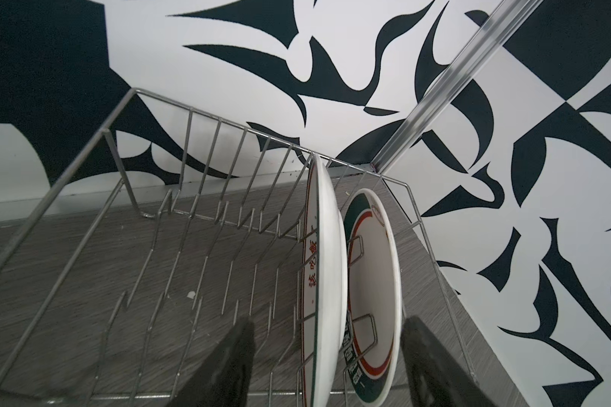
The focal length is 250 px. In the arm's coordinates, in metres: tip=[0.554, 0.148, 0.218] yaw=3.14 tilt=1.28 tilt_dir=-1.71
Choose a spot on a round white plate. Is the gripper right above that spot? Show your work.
Round white plate: pixel (325, 285)
Spot straight below the gripper: (231, 400)
Gap right in the picture: about 0.013 m
Gap up in the picture: about 0.030 m
Picture right, in the arm's axes = (cos(yaw), sin(yaw)) = (cos(3.14), sin(3.14)) = (-1.000, 0.002)
Picture up, in the arm's axes = (-sin(yaw), cos(yaw)) = (-0.002, -1.000)
Move = gap right * picture right + gap up * picture up = 0.013 * (-1.000, 0.002) + 0.030 * (-0.002, -1.000) = (-0.013, -0.030) m
Goal = tip + move = (0.554, 0.148) + (-0.013, -0.030) = (0.541, 0.118) m
Distance to move = sqrt((-0.013)^2 + (-0.030)^2) = 0.033 m
Lined up (within 0.02 m)? 0.033 >= 0.02, so no
